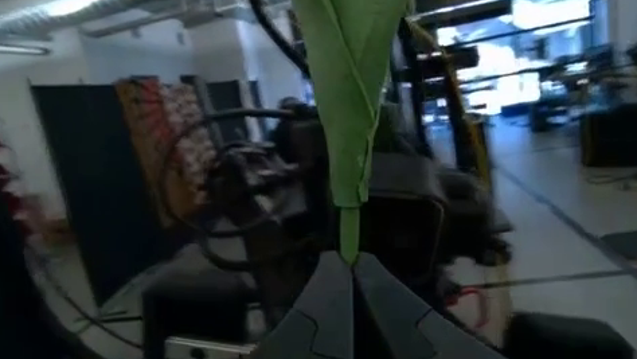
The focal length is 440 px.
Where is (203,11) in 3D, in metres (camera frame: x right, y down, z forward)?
(-1.434, -2.087, 5.489)

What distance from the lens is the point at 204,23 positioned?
5.530m

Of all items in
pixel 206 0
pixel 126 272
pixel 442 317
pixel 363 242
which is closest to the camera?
pixel 442 317

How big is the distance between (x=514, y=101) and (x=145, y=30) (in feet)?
15.115

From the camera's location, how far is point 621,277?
266.0 cm

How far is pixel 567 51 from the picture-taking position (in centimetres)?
540.3

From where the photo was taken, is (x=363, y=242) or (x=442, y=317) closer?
(x=442, y=317)

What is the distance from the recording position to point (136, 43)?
205.15 inches

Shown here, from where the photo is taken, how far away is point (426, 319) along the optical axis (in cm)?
7.1

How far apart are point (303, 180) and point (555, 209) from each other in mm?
4351

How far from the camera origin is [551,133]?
18.533 ft

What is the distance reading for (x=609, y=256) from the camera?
2957 mm

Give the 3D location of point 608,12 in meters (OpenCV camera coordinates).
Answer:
(3.340, -1.920, 5.189)

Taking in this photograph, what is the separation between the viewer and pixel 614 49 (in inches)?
203.29

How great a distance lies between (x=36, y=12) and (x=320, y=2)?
5.751 meters

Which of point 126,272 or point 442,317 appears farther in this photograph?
point 126,272

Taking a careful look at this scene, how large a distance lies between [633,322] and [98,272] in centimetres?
336.0

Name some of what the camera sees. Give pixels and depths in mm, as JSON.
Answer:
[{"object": "green leaf", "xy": [347, 62], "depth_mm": 102}]
